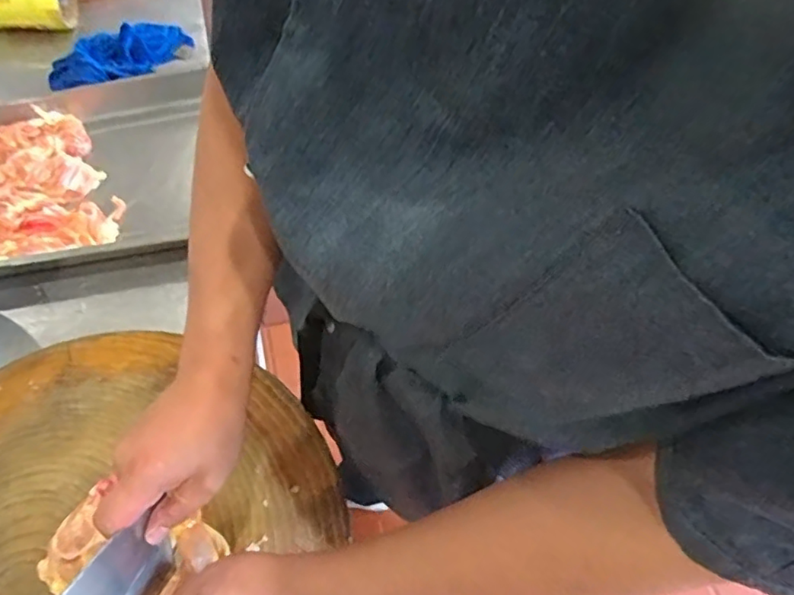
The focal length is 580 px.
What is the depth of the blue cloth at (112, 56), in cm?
102.1
